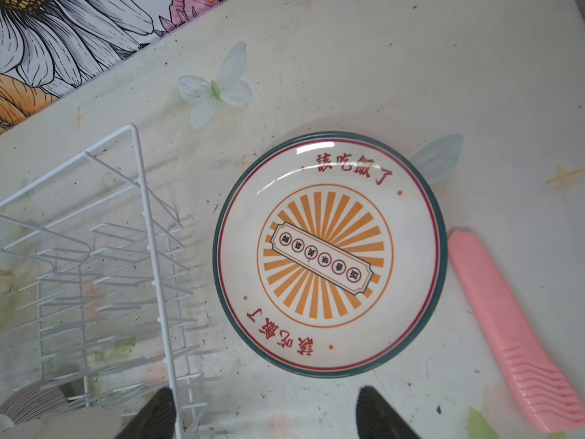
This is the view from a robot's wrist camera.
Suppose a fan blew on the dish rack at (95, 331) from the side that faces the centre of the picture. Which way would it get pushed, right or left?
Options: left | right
left
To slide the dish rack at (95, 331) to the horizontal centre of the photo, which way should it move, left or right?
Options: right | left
right
